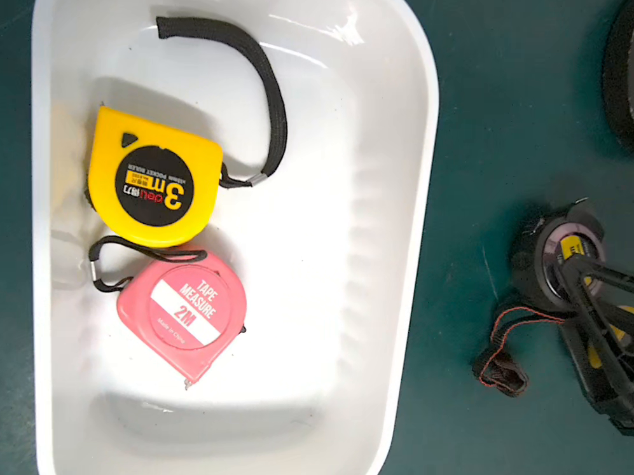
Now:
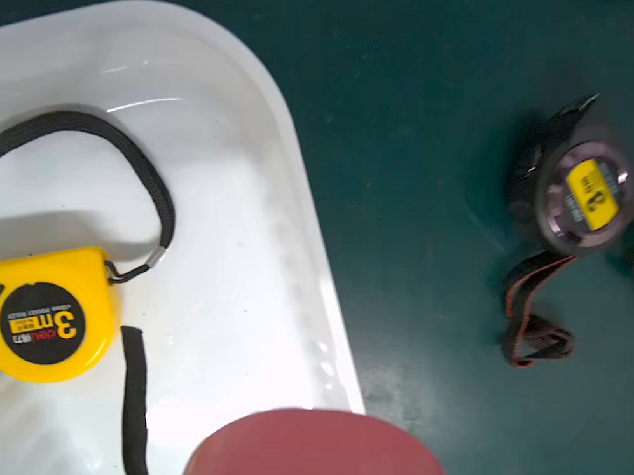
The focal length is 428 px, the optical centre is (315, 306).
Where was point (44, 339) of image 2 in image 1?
[150, 200]
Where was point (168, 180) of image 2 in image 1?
[289, 123]
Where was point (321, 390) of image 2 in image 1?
[340, 355]
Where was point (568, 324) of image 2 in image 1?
[526, 372]
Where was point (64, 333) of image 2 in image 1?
[169, 203]
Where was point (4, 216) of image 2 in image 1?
[143, 86]
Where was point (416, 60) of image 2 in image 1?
[486, 129]
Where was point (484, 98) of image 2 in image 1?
[519, 178]
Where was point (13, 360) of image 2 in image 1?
[114, 205]
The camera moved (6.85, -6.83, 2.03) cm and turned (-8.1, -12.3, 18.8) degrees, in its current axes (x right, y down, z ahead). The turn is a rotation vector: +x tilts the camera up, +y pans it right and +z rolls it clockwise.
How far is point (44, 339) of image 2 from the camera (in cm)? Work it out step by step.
In image 1: (150, 200)
Lens distortion: small, but non-square pixels can throw off triangulation
Estimated depth ≈ 18.7 cm
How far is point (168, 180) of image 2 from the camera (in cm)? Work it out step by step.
In image 1: (289, 123)
Lens distortion: small, but non-square pixels can throw off triangulation
Estimated depth ≈ 20.5 cm
